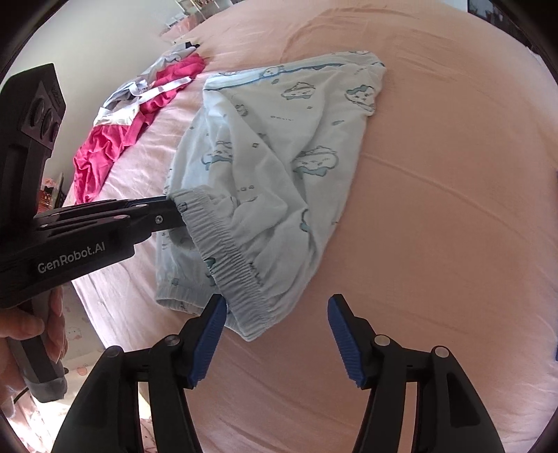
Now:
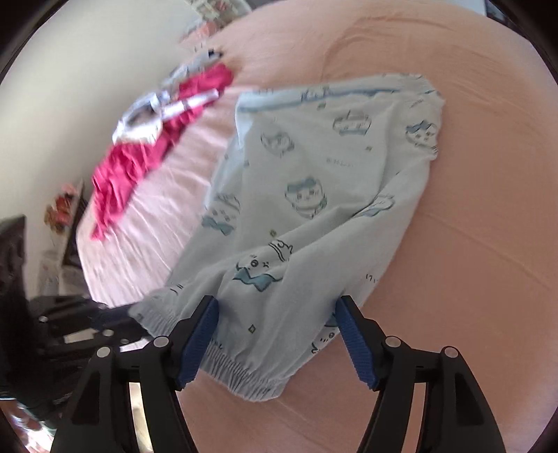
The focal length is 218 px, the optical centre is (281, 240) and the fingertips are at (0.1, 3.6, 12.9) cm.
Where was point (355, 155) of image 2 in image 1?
[297, 113]
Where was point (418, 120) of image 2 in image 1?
[358, 84]
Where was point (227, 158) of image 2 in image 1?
[192, 128]
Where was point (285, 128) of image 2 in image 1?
[242, 100]
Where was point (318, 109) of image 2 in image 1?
[273, 83]
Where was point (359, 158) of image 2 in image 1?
[300, 115]
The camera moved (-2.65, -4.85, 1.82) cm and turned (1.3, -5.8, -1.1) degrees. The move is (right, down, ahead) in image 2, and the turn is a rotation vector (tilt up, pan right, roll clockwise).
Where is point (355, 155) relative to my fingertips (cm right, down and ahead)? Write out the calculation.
Same point in image 1: (297, 113)
Lens distortion: too large to triangulate
Estimated depth ≈ 17.4 cm
Right of the camera ≈ 6.6 cm
Down from the camera ≈ -7.6 cm
Offset = (right, down, depth) − fingertips = (6.6, -7.6, 17.4) − (0.1, 3.6, 12.9) = (6.5, -11.2, 4.5) cm
Is that point where the fingertips would close? no
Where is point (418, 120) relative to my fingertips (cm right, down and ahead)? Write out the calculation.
Same point in image 1: (358, 84)
Lens distortion: too large to triangulate
Estimated depth ≈ 15.6 cm
Right of the camera ≈ 13.4 cm
Down from the camera ≈ -11.7 cm
Offset = (right, down, depth) − fingertips = (13.4, -11.7, 15.6) − (0.1, 3.6, 12.9) = (13.3, -15.3, 2.7) cm
Is that point where the fingertips would close? no
